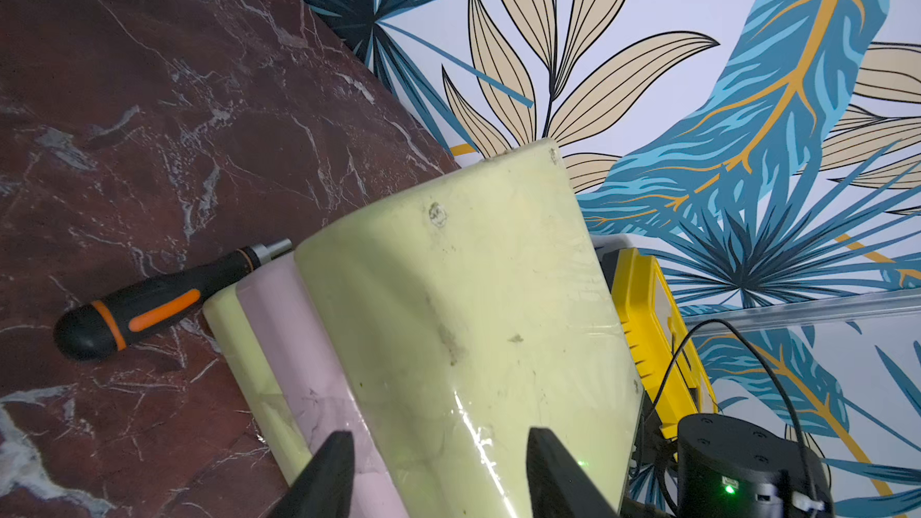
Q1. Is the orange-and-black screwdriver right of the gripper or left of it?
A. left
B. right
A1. A. left

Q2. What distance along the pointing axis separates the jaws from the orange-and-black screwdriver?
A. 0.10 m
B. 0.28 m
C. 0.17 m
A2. A. 0.10 m

